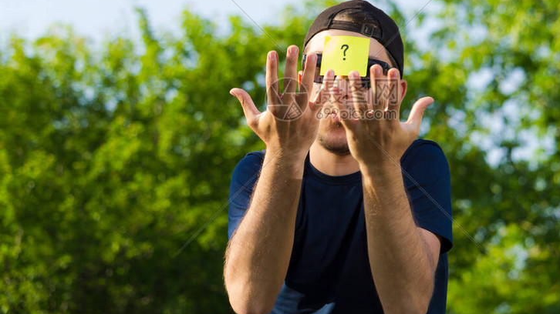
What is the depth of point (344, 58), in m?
2.734
